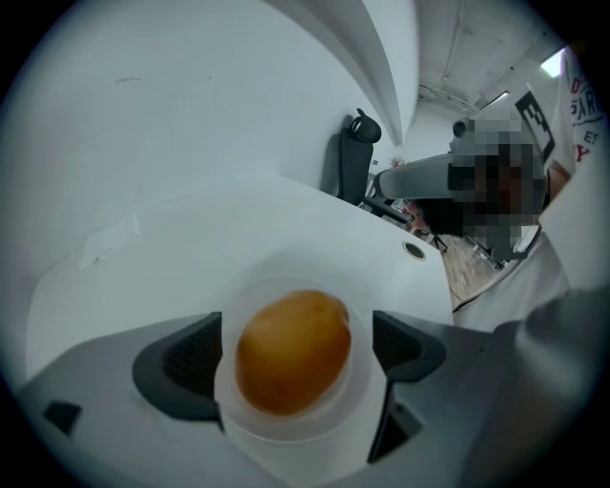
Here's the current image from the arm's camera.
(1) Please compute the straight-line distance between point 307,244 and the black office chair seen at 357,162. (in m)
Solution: 0.814 m
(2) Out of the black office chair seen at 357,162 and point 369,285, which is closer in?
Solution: point 369,285
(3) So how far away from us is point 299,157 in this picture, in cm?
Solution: 56.1 cm
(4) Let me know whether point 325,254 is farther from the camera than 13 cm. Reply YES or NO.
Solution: YES
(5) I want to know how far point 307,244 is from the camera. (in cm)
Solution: 24.1 cm
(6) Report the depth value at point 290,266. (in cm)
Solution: 19.7 cm
